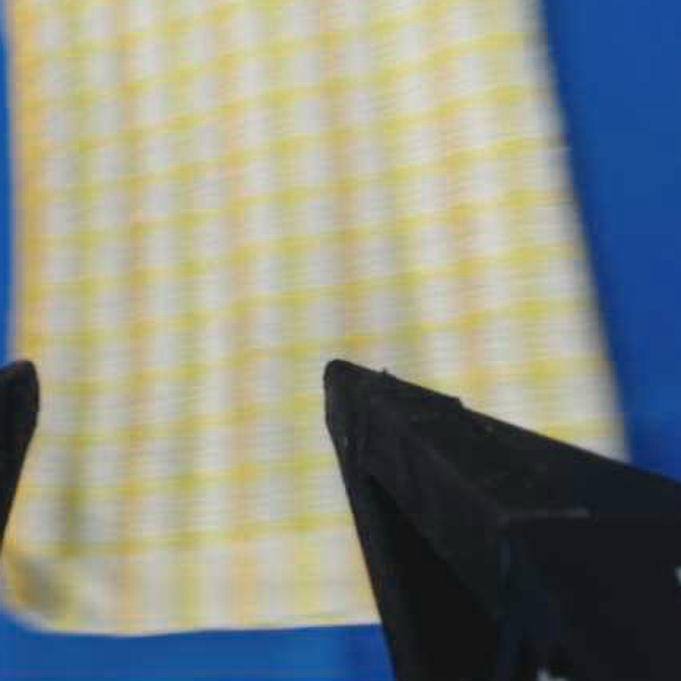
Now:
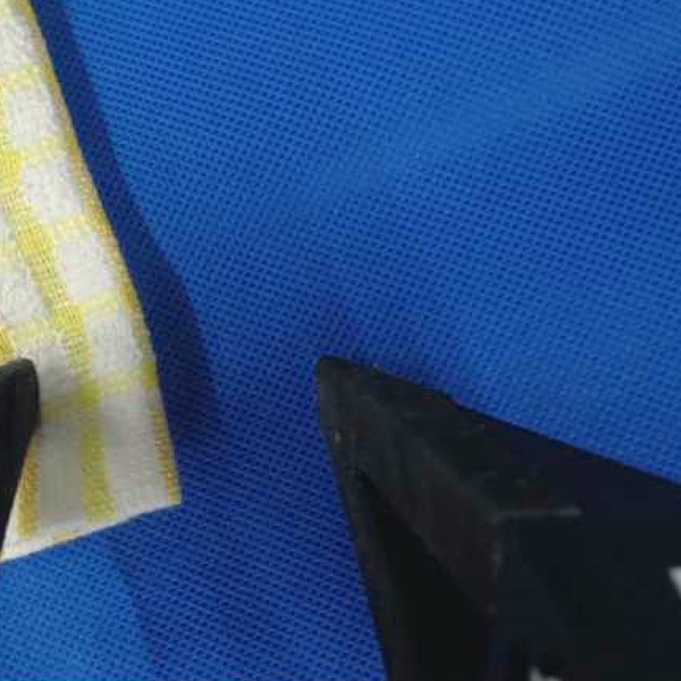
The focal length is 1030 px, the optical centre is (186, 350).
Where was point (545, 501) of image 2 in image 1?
on the gripper
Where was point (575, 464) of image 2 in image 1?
on the gripper
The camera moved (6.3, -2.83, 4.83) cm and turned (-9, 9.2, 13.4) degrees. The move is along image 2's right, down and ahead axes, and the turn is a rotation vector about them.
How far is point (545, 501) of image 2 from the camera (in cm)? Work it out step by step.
Same point in image 1: it moves with the camera, so can't triangulate
Depth ≈ 9.1 cm
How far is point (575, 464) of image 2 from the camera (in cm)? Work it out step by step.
Same point in image 1: it moves with the camera, so can't triangulate
Depth ≈ 10.0 cm
